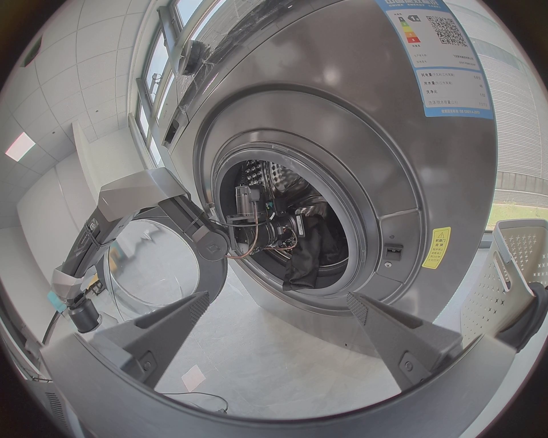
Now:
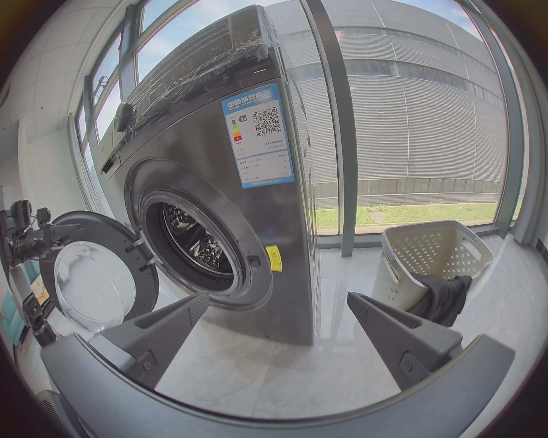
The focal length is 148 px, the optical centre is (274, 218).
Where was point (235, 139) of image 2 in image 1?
[409, 39]
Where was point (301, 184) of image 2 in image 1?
moved
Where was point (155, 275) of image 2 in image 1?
[225, 261]
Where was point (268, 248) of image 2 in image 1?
[436, 231]
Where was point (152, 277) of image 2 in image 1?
[220, 263]
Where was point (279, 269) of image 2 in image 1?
[434, 265]
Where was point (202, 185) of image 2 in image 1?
[337, 116]
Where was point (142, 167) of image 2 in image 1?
[223, 112]
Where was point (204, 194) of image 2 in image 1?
[338, 132]
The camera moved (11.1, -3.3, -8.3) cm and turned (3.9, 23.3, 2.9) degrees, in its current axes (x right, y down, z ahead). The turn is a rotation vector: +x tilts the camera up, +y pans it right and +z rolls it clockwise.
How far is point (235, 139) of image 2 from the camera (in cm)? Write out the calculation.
In image 1: (409, 39)
Lens distortion: too large to triangulate
Estimated depth ≈ 15.8 cm
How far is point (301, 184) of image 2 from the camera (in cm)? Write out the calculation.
In image 1: it moved, so can't triangulate
Estimated depth ≈ 17.2 cm
